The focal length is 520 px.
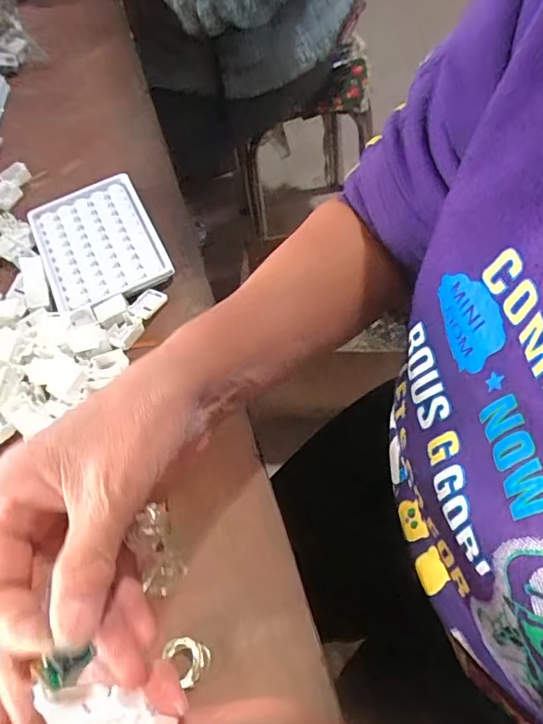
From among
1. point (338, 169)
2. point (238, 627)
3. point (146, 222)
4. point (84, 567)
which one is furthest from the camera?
point (338, 169)

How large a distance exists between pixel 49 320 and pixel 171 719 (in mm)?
291

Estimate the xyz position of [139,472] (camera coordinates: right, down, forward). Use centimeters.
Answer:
(-4.9, 4.1, 19.3)

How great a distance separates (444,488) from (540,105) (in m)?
0.168

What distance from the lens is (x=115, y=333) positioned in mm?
400

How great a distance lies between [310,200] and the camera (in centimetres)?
154.6

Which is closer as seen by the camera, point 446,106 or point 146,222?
point 446,106

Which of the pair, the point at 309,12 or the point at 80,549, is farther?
the point at 309,12

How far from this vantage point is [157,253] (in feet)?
1.406

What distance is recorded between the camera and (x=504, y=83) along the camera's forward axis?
20.3 cm

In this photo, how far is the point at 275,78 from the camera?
0.930 m

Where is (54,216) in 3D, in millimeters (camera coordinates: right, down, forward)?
(-192, -129, 463)

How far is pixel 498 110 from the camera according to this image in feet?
0.682

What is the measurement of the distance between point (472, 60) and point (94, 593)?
0.261m

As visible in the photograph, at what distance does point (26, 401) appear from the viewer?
1.199ft

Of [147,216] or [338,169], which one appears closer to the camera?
[147,216]

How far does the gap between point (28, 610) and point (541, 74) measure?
26.6cm

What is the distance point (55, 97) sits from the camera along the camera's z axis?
0.633 m

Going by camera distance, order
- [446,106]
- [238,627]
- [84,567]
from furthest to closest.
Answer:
[238,627] > [446,106] > [84,567]

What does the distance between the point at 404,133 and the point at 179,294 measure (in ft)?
0.688

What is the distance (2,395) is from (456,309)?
0.310 metres

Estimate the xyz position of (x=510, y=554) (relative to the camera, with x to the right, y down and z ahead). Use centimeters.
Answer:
(9.5, 7.6, 20.7)

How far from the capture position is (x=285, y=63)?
36.03 inches
